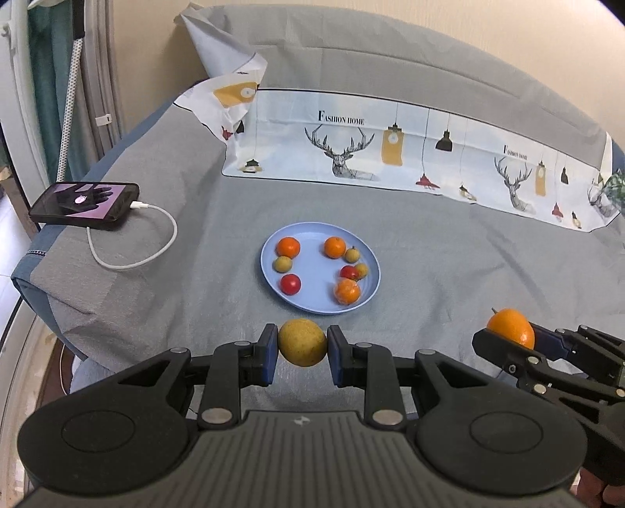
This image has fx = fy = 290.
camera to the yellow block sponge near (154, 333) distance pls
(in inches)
no yellow block sponge in this image
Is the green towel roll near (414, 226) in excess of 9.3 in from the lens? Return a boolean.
not in view
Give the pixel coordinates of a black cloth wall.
not in this picture
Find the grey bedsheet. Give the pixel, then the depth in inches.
(449, 249), 22.4 in
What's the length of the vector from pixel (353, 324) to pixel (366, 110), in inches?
23.0 in
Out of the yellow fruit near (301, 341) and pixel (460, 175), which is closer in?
the yellow fruit near (301, 341)
